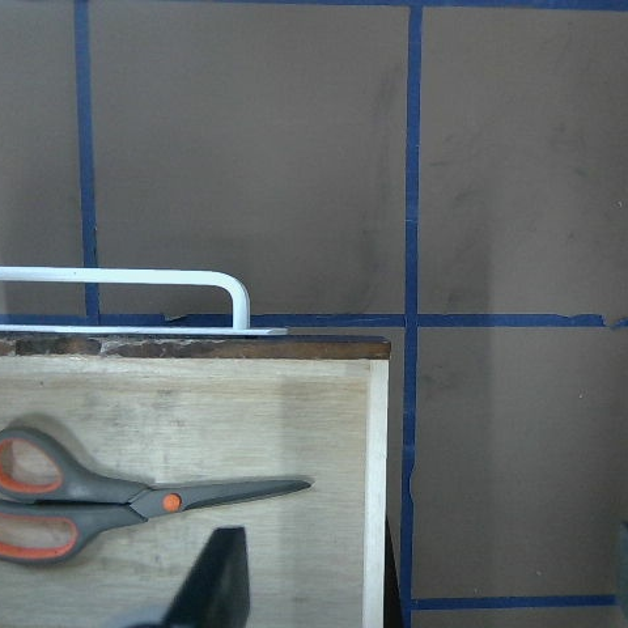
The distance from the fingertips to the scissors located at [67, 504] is 0.282 m.
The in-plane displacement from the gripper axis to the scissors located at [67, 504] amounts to 0.197 m left and 0.071 m down.
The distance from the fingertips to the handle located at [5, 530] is 0.313 m.
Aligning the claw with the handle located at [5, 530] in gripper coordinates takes 0.234 m left and 0.087 m down.
